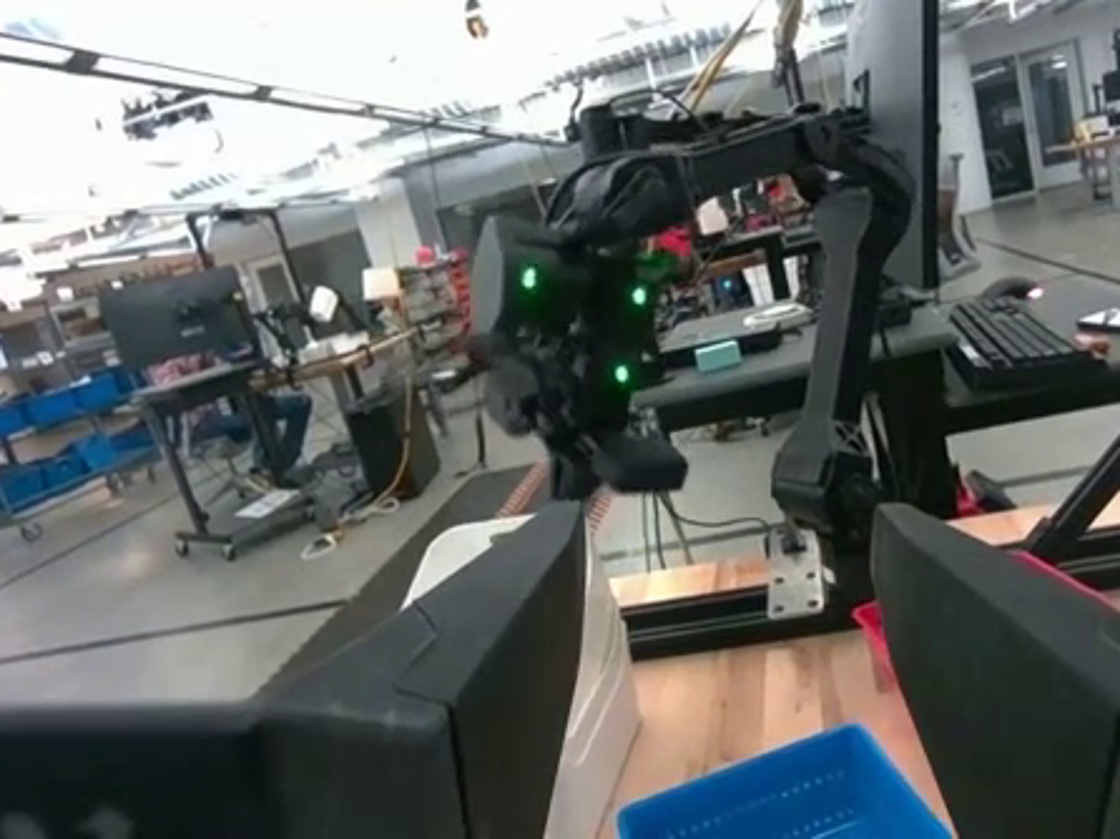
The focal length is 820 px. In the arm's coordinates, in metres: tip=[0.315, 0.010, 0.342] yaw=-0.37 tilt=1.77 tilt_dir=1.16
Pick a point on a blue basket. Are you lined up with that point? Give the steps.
Blue basket: at (819, 787)
Where the gripper would land if lowered vertically: below the picture
Error right in the picture ~ 0.023 m
Error up in the picture ~ 0.330 m
Picture right, in the arm's axes = (cos(yaw), sin(yaw)) = (cos(-0.37), sin(-0.37)) = (0.932, -0.362)
Picture up, in the arm's axes = (-sin(yaw), cos(yaw)) = (0.362, 0.932)
Move = error right * picture right + error up * picture up = 0.023 * (0.932, -0.362) + 0.330 * (0.362, 0.932) = (0.141, 0.299) m
Goal = tip + move = (0.315, 0.010) + (0.141, 0.299) = (0.456, 0.309) m
Distance to move = sqrt(0.141**2 + 0.299**2) = 0.331 m
Lined up (within 0.02 m)? 0.331 >= 0.02, so no
